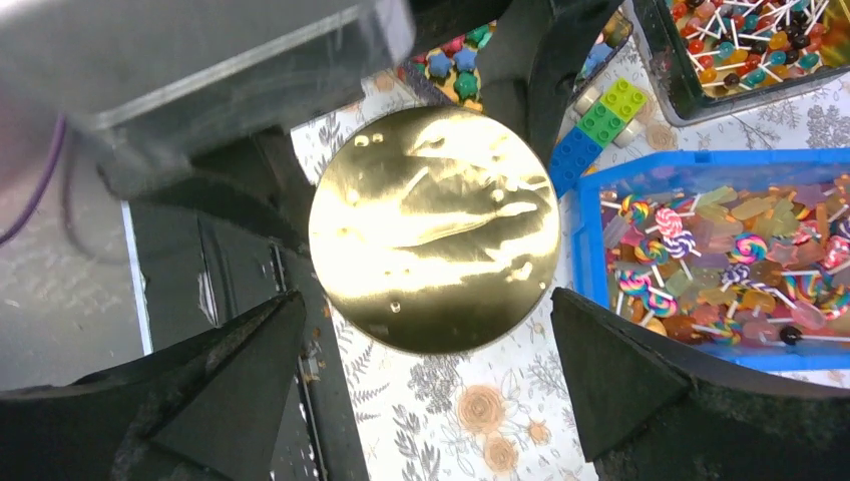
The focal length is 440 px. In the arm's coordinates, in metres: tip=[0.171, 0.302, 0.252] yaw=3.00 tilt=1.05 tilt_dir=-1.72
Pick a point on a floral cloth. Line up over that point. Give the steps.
Floral cloth: pixel (476, 425)
Going straight down, the gripper lands at: (426, 298)
Error right in the picture ~ 0.043 m
Error up in the picture ~ -0.098 m
Picture right, in the arm's axes = (cos(yaw), sin(yaw)) = (cos(3.00), sin(3.00)) = (-0.990, 0.141)
Picture up, in the arm's axes = (-sin(yaw), cos(yaw)) = (-0.141, -0.990)
Move = error right * picture right + error up * picture up = 0.043 * (-0.990, 0.141) + (-0.098) * (-0.141, -0.990) = (-0.029, 0.103) m
Target = tip + move = (0.171, 0.302) + (-0.029, 0.103) = (0.142, 0.405) m
Length of the move = sqrt((-0.029)**2 + 0.103**2) = 0.107 m
Lined up already (within 0.02 m)? 0.107 >= 0.02, so no
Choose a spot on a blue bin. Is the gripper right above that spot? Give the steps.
Blue bin: pixel (692, 172)
Going straight down, the gripper lands at: (426, 298)
Error right in the picture ~ 0.195 m
Error up in the picture ~ 0.098 m
Picture right, in the arm's axes = (cos(yaw), sin(yaw)) = (cos(3.00), sin(3.00)) = (-0.990, 0.141)
Picture up, in the arm's axes = (-sin(yaw), cos(yaw)) = (-0.141, -0.990)
Move = error right * picture right + error up * picture up = 0.195 * (-0.990, 0.141) + 0.098 * (-0.141, -0.990) = (-0.207, -0.070) m
Target = tip + move = (0.171, 0.302) + (-0.207, -0.070) = (-0.036, 0.232) m
Length of the move = sqrt((-0.207)**2 + (-0.070)**2) = 0.219 m
Lined up (within 0.02 m)? 0.219 >= 0.02, so no
